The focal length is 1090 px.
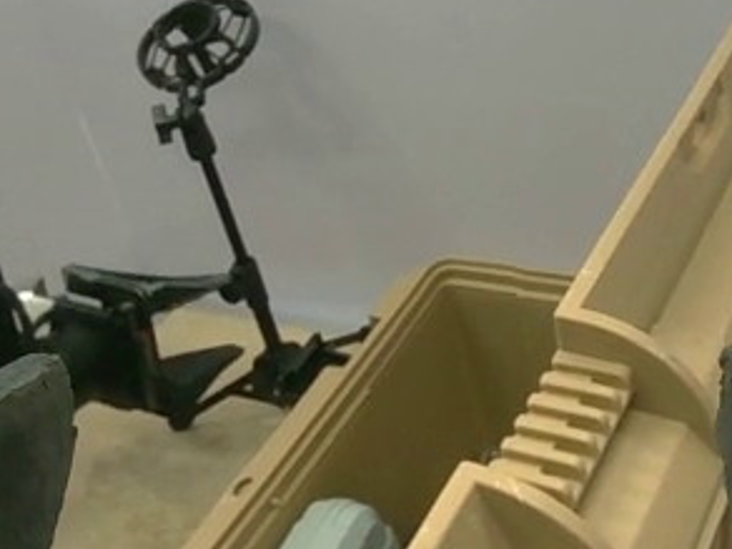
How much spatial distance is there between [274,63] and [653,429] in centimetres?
66.2

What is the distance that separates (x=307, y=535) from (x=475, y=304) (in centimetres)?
21.1

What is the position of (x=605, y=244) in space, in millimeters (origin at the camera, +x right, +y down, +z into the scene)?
(62, -8, 280)

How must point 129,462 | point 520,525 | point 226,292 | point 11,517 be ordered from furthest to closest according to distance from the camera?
point 129,462 > point 226,292 > point 520,525 > point 11,517

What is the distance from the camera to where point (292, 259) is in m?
1.017

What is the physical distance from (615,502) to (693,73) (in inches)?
19.78

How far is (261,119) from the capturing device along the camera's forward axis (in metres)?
0.918

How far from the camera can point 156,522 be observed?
2.818 ft

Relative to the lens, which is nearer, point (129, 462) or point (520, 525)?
point (520, 525)

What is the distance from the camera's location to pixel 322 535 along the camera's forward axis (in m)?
0.585

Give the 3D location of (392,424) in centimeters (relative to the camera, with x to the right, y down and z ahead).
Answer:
(1.7, 9.4, 68.9)

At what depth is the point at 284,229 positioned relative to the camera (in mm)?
994

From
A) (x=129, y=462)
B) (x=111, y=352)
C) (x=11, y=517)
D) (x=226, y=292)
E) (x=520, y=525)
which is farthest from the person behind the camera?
(x=129, y=462)

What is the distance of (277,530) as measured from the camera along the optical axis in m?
0.596

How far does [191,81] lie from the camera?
2.559ft

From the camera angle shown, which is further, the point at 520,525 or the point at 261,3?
the point at 261,3

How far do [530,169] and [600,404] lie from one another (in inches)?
22.33

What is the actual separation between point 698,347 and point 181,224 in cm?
84.4

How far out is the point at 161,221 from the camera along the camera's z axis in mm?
1089

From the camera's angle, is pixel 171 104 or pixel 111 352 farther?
pixel 171 104

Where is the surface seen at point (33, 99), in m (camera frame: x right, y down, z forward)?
(-0.306, -0.162, 1.005)

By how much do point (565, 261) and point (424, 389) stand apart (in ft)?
0.627

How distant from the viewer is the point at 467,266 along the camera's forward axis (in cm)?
73.4
